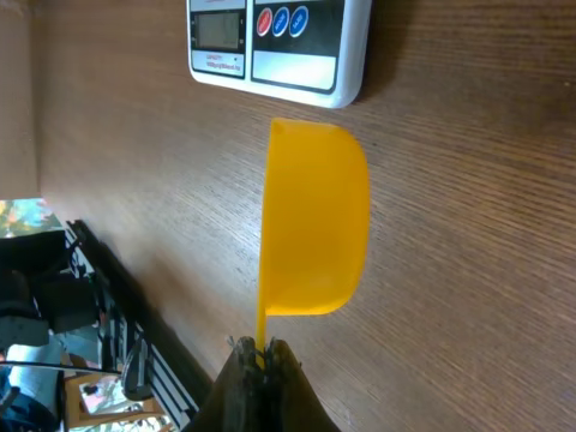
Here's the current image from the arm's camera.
Tell me whether the yellow-orange scoop or the white digital scale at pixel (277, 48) is closer to the end effector's fingertips.
yellow-orange scoop
